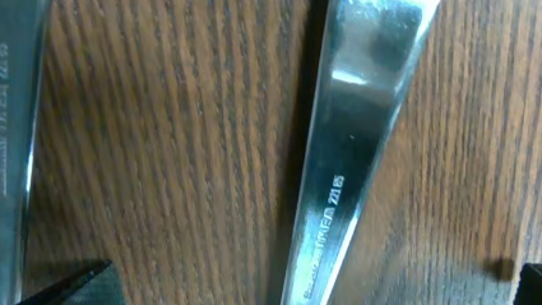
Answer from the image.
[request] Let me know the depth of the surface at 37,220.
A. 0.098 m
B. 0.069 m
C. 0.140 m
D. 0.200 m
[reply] A
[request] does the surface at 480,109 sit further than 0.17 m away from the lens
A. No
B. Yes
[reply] A
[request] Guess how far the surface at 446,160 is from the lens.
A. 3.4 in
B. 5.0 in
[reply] A
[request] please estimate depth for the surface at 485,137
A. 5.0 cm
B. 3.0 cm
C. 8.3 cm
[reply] C
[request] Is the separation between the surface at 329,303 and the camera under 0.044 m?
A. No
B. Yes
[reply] A
